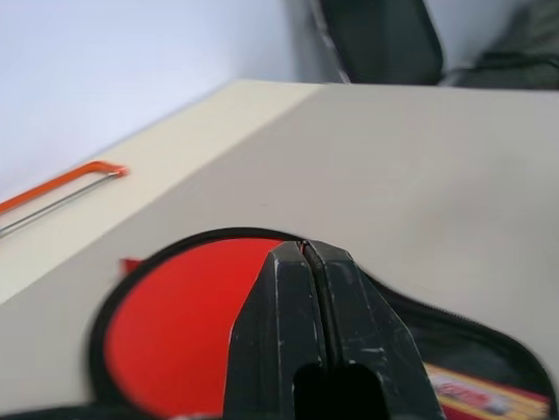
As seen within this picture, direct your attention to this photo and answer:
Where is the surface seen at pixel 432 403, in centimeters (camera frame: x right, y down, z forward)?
(2.3, 2.9, 6.0)

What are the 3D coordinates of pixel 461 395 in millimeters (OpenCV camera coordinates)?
(85, 87, 190)

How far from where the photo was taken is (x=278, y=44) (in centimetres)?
91.3

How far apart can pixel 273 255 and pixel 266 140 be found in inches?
17.72

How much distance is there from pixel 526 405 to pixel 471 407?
2.4 centimetres

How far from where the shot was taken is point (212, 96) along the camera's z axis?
74.4cm

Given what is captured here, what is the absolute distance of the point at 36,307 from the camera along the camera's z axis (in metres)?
0.331

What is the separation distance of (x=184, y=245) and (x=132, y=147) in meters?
0.329

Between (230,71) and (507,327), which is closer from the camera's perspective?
(507,327)

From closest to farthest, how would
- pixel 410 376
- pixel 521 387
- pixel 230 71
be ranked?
pixel 410 376 → pixel 521 387 → pixel 230 71

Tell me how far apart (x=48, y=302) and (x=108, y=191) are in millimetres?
189

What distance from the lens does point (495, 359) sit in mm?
209

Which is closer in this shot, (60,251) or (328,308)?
(328,308)

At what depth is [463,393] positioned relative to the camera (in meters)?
0.191

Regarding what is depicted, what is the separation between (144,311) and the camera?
0.918 ft

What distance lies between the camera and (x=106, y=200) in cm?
47.5

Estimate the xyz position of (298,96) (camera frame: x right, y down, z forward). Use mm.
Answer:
(29, -177, 646)

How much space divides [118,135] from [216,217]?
0.345 meters

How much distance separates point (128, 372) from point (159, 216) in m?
0.198

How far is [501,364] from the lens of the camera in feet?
0.676

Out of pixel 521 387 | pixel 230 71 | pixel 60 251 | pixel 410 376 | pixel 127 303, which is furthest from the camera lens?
pixel 230 71

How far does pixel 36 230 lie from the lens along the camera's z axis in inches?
17.58
